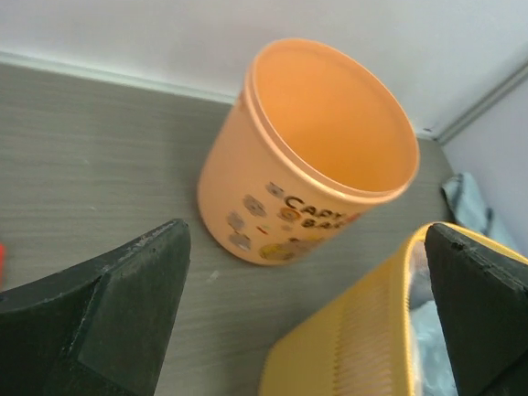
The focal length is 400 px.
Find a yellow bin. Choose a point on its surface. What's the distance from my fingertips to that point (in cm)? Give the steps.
Where the fingertips would meet: at (306, 226), depth: about 14.9 cm
Yellow bin: at (303, 114), depth: about 61.1 cm
Forward = object depth - fingertip depth = 61.1 - 14.9 = 46.2 cm
Right of the fingertips: about -1.2 cm
Down from the fingertips: about -11.7 cm
Distance = sqrt(forward^2 + right^2 + down^2) = sqrt(46.2^2 + (-1.2)^2 + (-11.7)^2) = 47.7 cm
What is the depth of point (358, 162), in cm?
58.3
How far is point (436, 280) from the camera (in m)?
0.13
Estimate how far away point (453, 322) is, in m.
0.12
